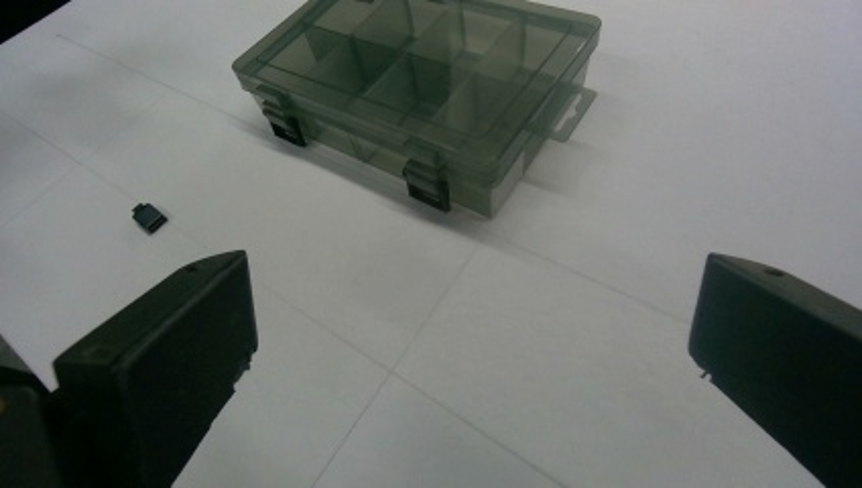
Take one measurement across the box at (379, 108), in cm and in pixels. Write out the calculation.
True size ≈ 20.2 cm
Endpoints: (261, 108), (586, 108)
Apparent size = 586 - 261 = 325 px
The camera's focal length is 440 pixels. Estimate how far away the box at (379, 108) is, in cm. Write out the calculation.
Depth = focal length × true size / apparent size = 440 × 20.2 / 325 = 27.3 cm
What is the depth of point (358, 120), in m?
0.245
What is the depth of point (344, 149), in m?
0.289
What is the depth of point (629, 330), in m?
0.210
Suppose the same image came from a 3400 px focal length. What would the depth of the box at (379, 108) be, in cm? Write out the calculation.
Depth = focal length × true size / apparent size = 3400 × 20.2 / 325 = 211.3 cm
